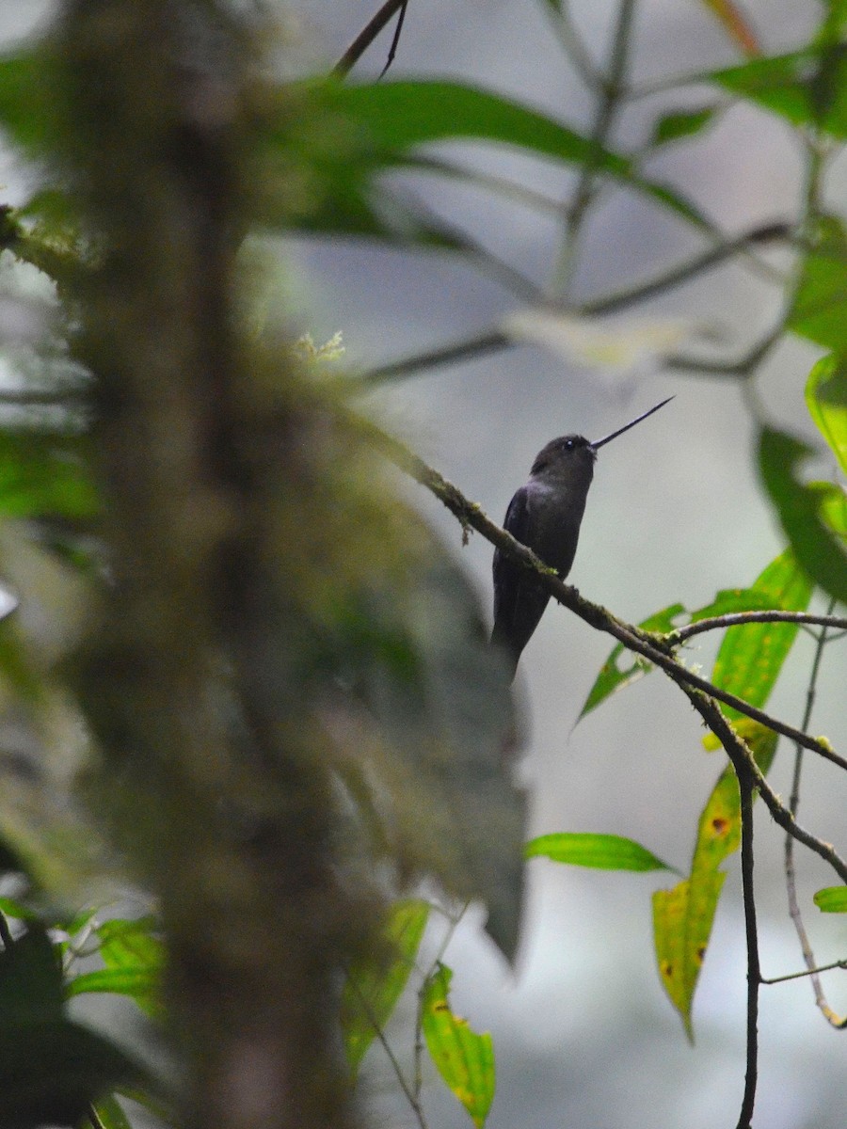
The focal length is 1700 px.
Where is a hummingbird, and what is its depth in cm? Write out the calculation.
Pixel: (543, 532)
Endpoints: (509, 672), (670, 396)
Apparent size = √((670 − 509)² + (672 − 396)²) = 320 px
Physical size ≈ 11.0 cm
Depth = focal length × physical size / apparent size = 1700 × 11.0 / 320 = 58.4 cm
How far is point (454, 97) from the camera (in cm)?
22.6
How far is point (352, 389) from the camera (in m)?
0.22
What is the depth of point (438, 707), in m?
0.23
